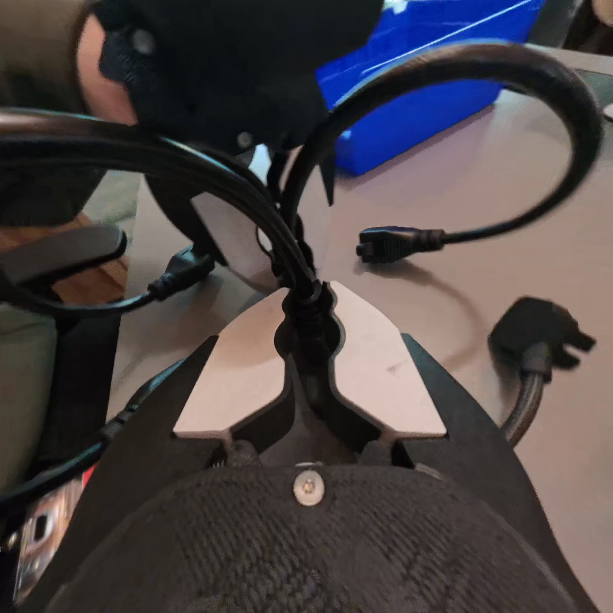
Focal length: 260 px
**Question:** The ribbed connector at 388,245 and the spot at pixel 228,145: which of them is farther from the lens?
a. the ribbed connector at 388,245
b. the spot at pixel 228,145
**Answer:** a.

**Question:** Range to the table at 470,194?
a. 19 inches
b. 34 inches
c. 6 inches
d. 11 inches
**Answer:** d.

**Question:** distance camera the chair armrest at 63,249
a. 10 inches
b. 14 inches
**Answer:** b.

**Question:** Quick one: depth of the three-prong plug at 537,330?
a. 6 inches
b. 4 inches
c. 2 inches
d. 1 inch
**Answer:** a.

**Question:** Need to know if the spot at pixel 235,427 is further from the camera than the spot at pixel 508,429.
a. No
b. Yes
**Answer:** a.

